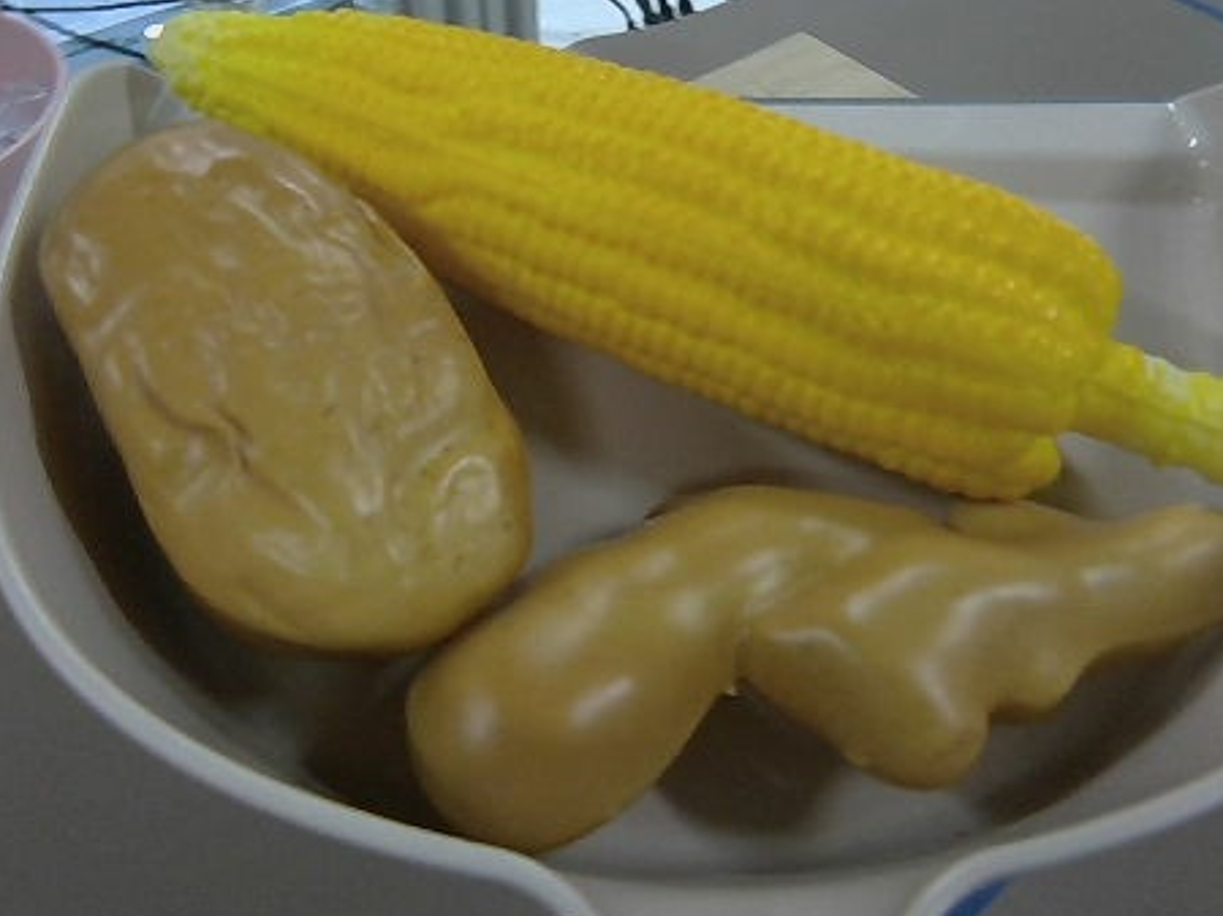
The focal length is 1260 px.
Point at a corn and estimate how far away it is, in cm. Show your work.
Location: (881, 305)
Edge pixels: (666, 379), (763, 111)
Span in the image = √((763 − 666)² + (379 − 111)²) = 285 px
Actual span ≈ 4.4 cm
Distance = focal length × actual span ÷ span in the image = 1260 × 4.4 ÷ 285 = 19.5 cm
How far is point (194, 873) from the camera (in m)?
0.336
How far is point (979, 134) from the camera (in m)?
0.268
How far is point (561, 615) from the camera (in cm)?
16.3
